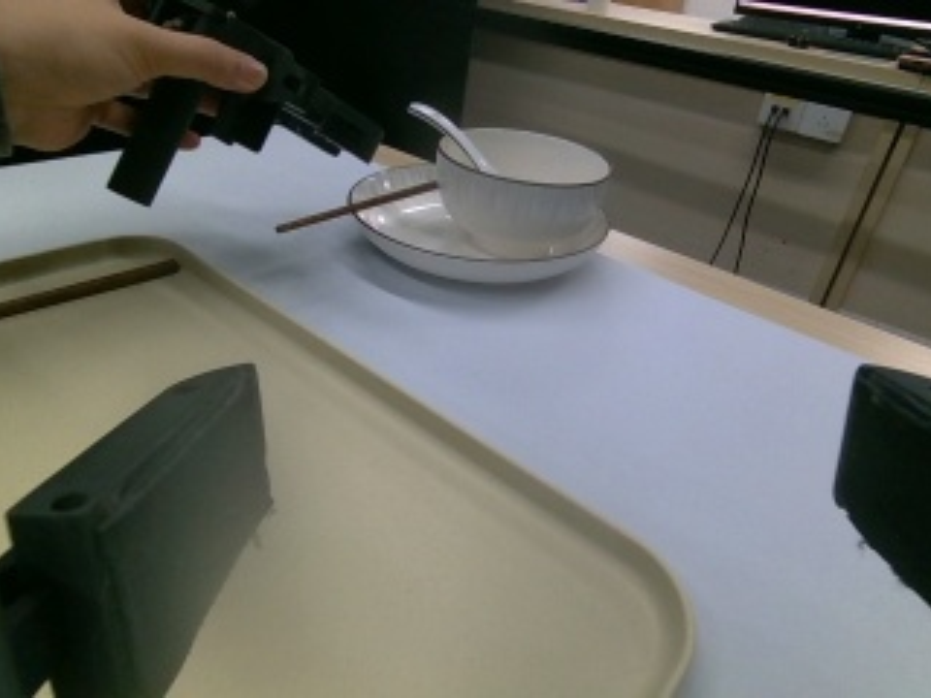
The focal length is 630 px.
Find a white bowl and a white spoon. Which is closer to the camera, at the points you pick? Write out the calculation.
White bowl: pixel (528, 207), depth: about 37.6 cm
White spoon: pixel (420, 109), depth: about 42.3 cm
Comparison: 37.6 < 42.3
Closer to the camera: white bowl
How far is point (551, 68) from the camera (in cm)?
158.5
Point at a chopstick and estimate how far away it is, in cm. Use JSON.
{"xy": [405, 193], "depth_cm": 45.8}
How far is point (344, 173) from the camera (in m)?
0.56
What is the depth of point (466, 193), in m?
0.38
